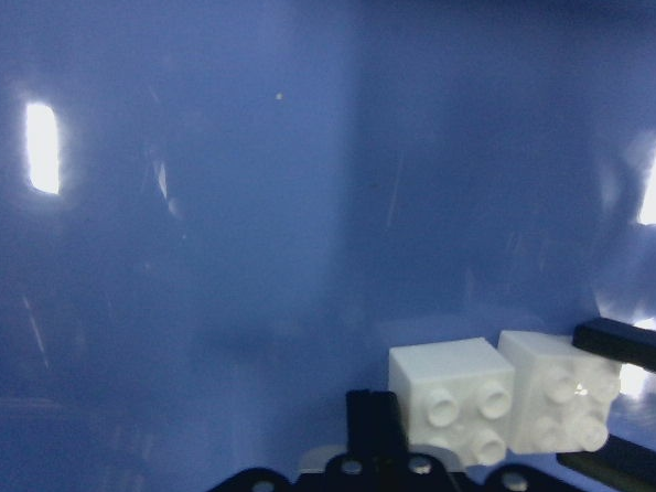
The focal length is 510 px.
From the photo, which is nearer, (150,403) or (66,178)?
(66,178)

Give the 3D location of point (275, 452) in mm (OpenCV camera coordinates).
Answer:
(-17, 65, 161)

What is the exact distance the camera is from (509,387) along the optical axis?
147 mm

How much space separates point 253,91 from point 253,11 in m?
0.02

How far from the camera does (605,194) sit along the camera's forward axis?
0.16 metres

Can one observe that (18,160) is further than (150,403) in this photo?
No

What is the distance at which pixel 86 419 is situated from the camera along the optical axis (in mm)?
145

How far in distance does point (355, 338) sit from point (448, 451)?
41 millimetres

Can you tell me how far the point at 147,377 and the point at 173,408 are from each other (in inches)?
0.50

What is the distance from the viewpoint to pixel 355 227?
0.14 m

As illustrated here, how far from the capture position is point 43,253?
0.427 feet

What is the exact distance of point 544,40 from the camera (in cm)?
14.1

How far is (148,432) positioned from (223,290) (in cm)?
4.9

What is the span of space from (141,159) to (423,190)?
3.01 inches

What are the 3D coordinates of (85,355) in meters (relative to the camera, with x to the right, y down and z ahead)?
(-0.066, 0.030, 0.140)

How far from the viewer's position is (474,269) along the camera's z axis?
157mm

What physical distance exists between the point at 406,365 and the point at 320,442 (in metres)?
0.04

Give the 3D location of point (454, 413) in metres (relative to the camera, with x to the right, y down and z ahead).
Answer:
(0.035, 0.047, 0.143)

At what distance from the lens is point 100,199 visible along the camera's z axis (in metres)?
0.13

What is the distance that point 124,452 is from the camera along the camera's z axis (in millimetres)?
150

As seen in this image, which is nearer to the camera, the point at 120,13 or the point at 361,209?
the point at 120,13
